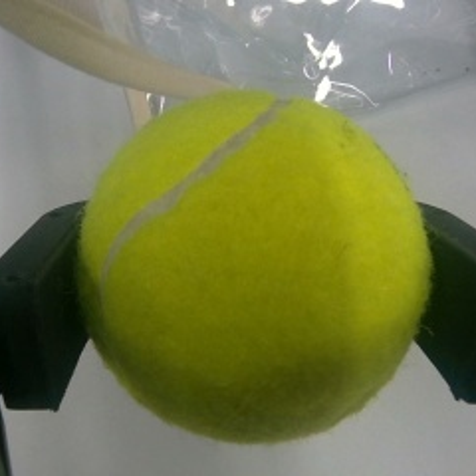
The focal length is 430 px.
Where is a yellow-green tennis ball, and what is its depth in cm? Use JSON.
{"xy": [254, 266], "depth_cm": 6.9}
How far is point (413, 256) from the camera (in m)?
0.078
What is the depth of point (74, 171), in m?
0.240
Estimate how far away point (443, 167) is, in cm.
22.0
